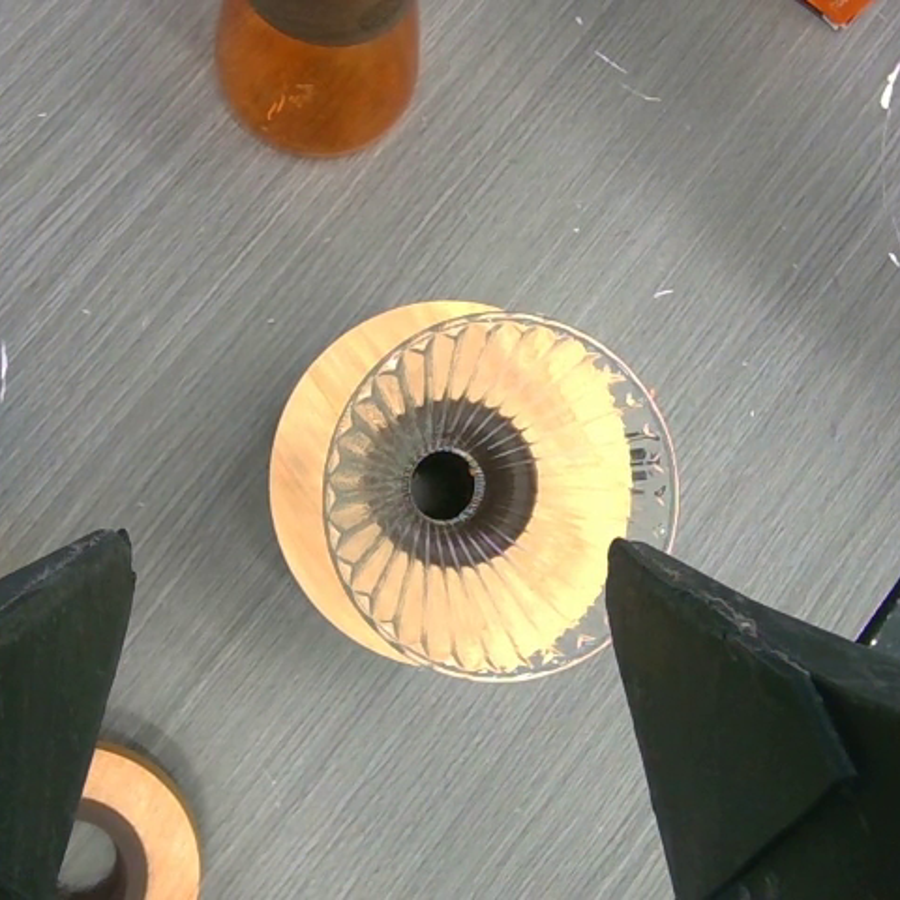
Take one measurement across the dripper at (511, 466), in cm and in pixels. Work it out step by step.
Real span ≈ 12.0 cm
Edge pixels: (399, 651), (590, 339)
Span in the image = √((590 - 399)² + (651 - 339)²) = 366 px
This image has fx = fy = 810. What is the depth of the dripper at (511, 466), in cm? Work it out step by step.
Distance from the camera = focal length × real span / span in the image = 810 × 12.0 / 366 = 26.6 cm
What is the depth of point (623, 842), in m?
0.358
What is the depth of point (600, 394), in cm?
27.1
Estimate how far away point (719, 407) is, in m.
0.380
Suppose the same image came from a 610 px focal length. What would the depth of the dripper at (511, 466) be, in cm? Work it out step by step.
Distance from the camera = focal length × real span / span in the image = 610 × 12.0 / 366 = 20.0 cm
